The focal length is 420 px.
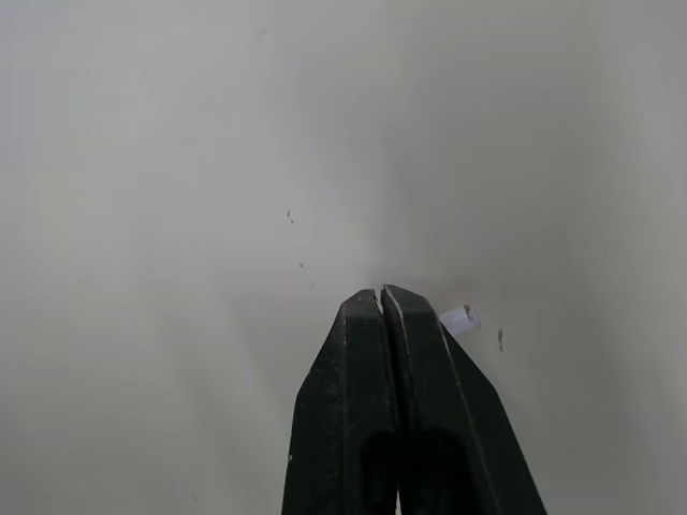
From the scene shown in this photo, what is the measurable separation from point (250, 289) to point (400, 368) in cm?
5.9

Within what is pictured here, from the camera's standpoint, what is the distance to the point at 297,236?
0.358 ft

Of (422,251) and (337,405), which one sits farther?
(422,251)

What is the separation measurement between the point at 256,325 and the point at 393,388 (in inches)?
2.43

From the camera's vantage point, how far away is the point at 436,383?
2.49 inches

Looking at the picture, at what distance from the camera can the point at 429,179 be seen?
0.333ft

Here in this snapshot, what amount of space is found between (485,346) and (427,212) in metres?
0.037

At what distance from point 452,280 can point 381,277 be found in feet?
0.058

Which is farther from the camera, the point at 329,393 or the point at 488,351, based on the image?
the point at 488,351

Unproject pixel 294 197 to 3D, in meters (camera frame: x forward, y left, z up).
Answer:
(0.107, 0.013, 0.016)

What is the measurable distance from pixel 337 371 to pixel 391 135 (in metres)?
0.059

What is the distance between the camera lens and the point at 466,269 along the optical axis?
10.5 cm

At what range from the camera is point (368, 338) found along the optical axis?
73 mm

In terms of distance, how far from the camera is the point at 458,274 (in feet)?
0.345

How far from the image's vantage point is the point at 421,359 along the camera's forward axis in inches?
2.62

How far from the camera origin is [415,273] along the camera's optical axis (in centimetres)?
10.7

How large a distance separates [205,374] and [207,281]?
2.9 cm

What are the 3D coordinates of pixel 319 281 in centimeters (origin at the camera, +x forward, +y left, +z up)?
(11.1, 0.7, -0.6)

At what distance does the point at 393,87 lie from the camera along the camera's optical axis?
0.097 m

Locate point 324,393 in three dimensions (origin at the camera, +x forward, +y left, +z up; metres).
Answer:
(0.064, 0.003, -0.020)
